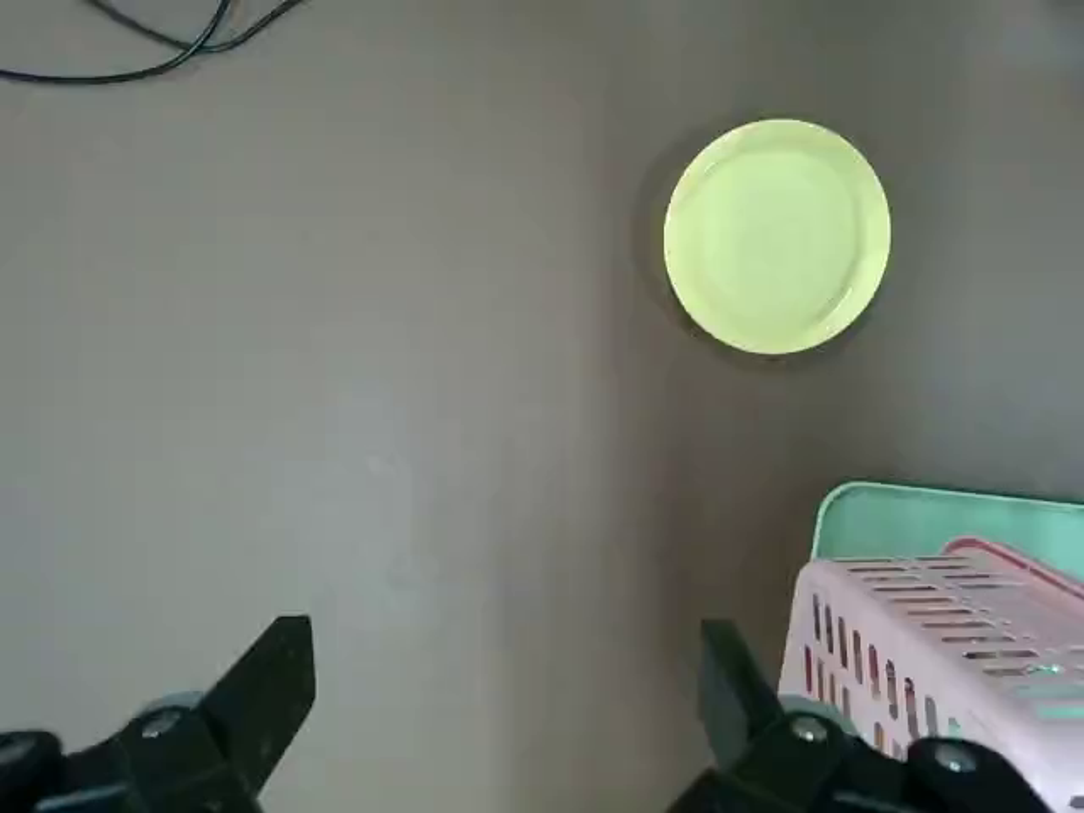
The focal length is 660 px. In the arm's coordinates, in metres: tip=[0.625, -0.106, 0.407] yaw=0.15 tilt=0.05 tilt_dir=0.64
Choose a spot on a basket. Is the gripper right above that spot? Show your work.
Basket: pixel (961, 642)
Where the gripper would land: (524, 425)
Gap right in the image ~ 0.224 m
Gap up in the image ~ -0.084 m
Image right, in the arm's axes = (cos(yaw), sin(yaw)) = (cos(0.15), sin(0.15)) = (0.989, 0.149)
Image up, in the arm's axes = (-sin(yaw), cos(yaw)) = (-0.149, 0.989)
Move = gap right * image right + gap up * image up = 0.224 * (0.989, 0.149) + (-0.084) * (-0.149, 0.989) = (0.234, -0.050) m
Goal = tip + move = (0.625, -0.106) + (0.234, -0.050) = (0.859, -0.156) m
Distance to move = sqrt(0.234**2 + (-0.050)**2) = 0.239 m
Lined up (within 0.02 m)? 0.239 >= 0.02, so no
